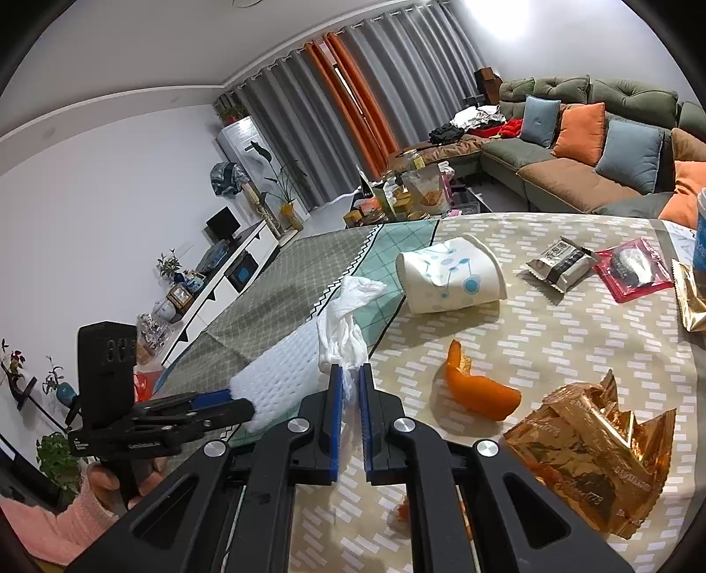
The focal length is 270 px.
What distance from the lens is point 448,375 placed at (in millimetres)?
156

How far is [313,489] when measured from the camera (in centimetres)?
14.5

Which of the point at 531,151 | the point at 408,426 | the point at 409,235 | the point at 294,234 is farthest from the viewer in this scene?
the point at 294,234

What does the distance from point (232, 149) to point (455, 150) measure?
253.3 cm

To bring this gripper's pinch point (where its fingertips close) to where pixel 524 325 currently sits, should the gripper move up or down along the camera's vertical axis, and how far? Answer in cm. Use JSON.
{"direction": "up", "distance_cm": 2.1}

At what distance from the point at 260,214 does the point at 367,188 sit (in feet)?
6.54

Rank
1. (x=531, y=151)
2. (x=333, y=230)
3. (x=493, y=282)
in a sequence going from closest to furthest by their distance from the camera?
(x=493, y=282), (x=531, y=151), (x=333, y=230)

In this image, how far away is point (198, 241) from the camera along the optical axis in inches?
89.42

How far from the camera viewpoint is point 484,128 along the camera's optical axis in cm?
180.1

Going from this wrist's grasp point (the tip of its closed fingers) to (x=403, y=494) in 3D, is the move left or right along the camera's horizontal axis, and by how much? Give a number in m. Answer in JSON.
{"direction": "right", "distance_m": 0.030}

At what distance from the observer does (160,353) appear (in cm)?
146.8

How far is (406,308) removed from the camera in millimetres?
237

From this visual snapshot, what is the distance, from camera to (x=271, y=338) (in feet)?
0.96

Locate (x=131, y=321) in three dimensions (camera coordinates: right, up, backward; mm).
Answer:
(-1545, -124, -1477)

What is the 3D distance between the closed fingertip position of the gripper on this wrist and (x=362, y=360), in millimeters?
11

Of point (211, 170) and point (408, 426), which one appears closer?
point (408, 426)

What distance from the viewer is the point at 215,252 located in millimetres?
2254

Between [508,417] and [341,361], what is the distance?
4.10 inches

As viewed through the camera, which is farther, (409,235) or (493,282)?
(409,235)

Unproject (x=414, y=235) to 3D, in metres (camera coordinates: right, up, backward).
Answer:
(0.077, 0.081, -0.308)

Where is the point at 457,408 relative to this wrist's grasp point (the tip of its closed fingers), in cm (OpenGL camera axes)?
(6.6, -2.8, -2.0)

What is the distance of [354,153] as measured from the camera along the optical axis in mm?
3074

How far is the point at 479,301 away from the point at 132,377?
0.30 meters

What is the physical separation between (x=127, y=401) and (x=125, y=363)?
3.4 cm

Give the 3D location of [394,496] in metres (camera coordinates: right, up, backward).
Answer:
(0.026, -0.109, -0.124)

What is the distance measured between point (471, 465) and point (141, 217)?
2.51 m
